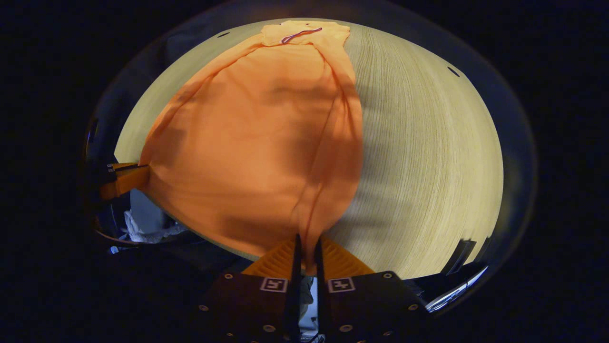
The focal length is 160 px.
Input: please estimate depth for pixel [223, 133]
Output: About 0.147 metres.
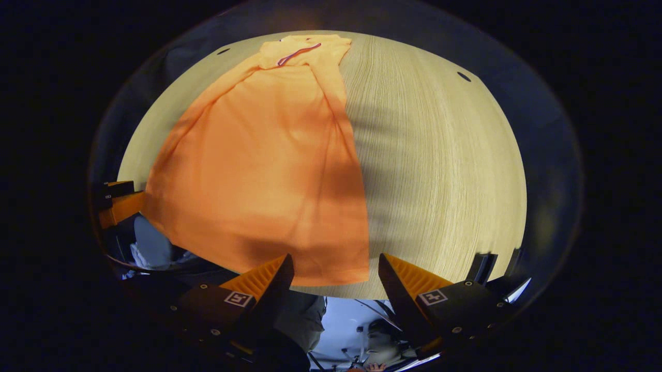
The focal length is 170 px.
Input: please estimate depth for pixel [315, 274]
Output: About 0.149 metres.
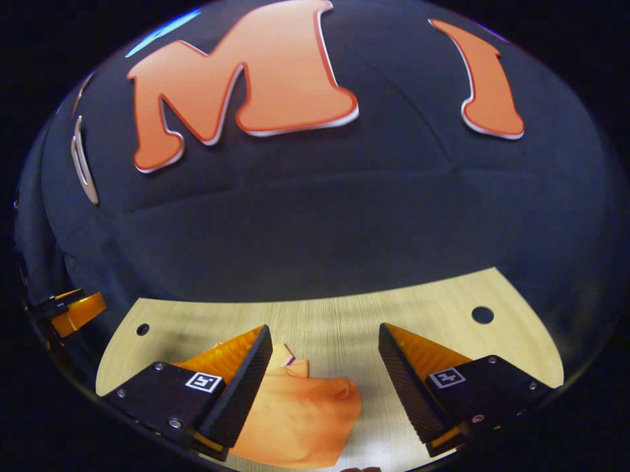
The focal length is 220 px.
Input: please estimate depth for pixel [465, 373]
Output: About 0.053 metres.
